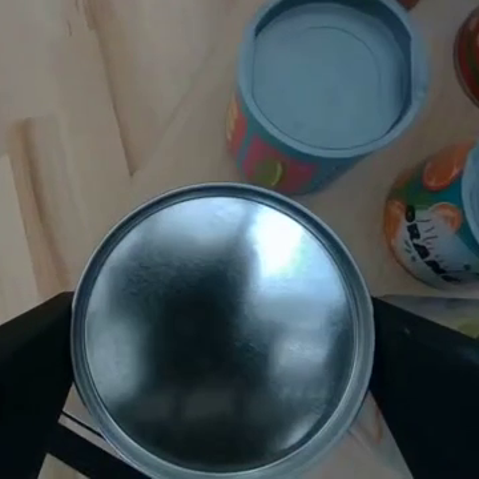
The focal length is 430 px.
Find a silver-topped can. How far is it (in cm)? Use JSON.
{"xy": [221, 326], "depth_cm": 9.2}
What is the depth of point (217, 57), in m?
0.215
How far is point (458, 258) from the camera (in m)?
0.154
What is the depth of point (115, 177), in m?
0.356
